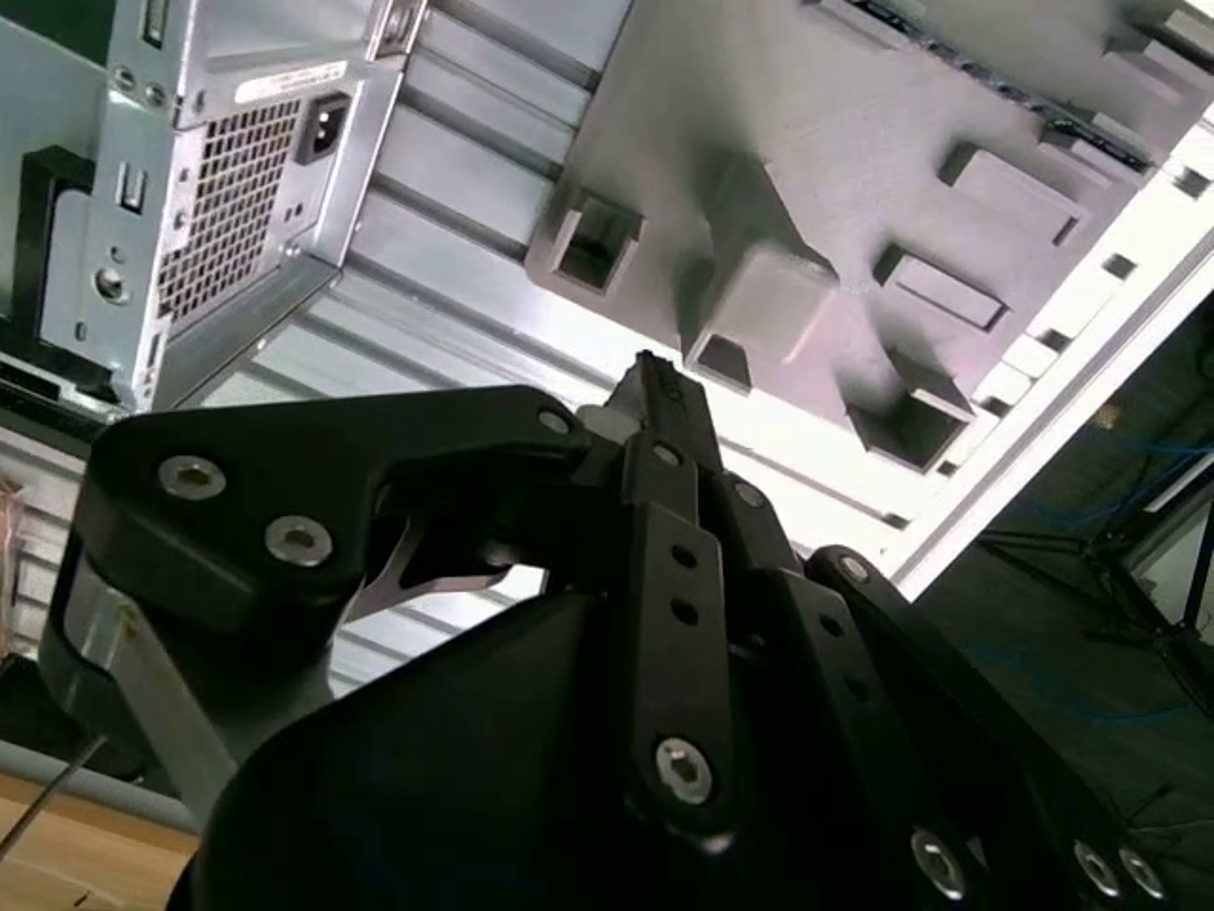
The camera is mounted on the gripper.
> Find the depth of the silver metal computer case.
The depth at the silver metal computer case is 17.0 centimeters.
